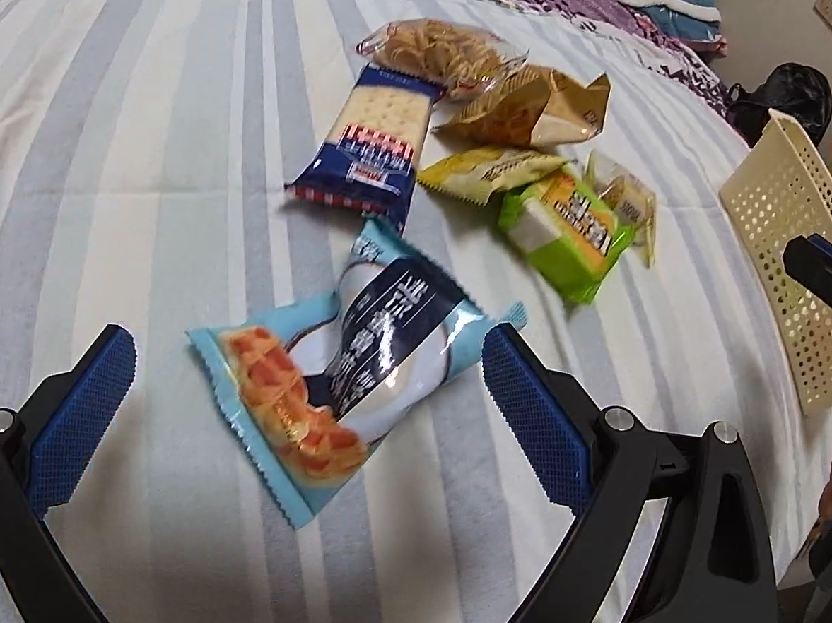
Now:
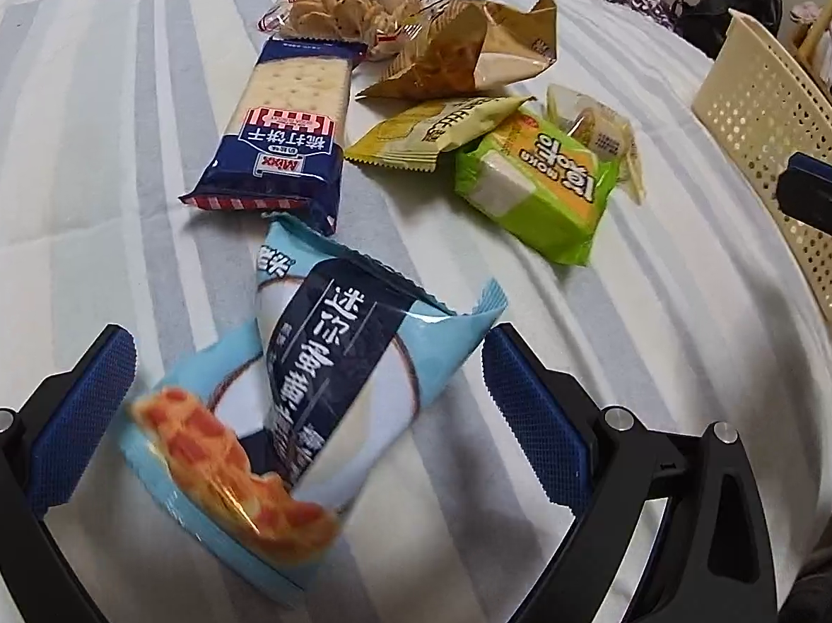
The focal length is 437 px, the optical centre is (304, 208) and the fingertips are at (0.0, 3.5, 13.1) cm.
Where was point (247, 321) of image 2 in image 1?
[323, 292]
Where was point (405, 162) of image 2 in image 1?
[463, 194]
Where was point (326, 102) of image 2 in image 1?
[409, 131]
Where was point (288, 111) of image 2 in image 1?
[379, 132]
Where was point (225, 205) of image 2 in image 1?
[318, 198]
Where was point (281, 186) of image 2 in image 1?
[366, 192]
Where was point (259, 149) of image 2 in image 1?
[352, 159]
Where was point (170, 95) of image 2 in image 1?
[274, 96]
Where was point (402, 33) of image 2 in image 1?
[479, 84]
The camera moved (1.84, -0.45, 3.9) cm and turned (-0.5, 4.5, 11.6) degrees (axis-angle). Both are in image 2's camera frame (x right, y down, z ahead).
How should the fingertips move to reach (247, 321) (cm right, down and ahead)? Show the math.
Match in image 1: (323, 292)
Lens distortion: small
With the camera's turn undone = (323, 292) rotated by (0.5, -4.5, -11.6) degrees = (305, 286)
Parallax in x = 305 - 247 = 58 px
Pixels from centre = 305 - 304 = 1 px
Depth = (focal length × move right - pixels from centre × move ahead) / parallax = (437 × 1.84 - 1 × 3.9) / 58 = (804.08 - 3.9) / 58 = 800.18 / 58 = 13.8 cm
Right of the camera ≈ -1.9 cm
Down from the camera ≈ 3.7 cm
Offset = (right, down, depth) - fingertips = (-1.9, 3.7, 13.8) - (0.0, 3.5, 13.1) = (-1.9, 0.2, 0.7) cm
Is that point where the fingertips would close? maybe
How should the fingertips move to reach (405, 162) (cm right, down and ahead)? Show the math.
Match in image 1: (463, 194)
Lens distortion: too large to triangulate
Estimated depth ≈ 16.2 cm
Right of the camera = (x - centre x) × depth / focal length = (405 - 304) × 16.2 / 437 = 3.7 cm
Down from the camera = (y - centre y) × depth / focal length = (162 - 208) × 16.2 / 437 = -1.7 cm
Offset = (right, down, depth) - fingertips = (3.7, -1.7, 16.2) - (0.0, 3.5, 13.1) = (3.7, -5.2, 3.1) cm
Is that point where the fingertips would close? no
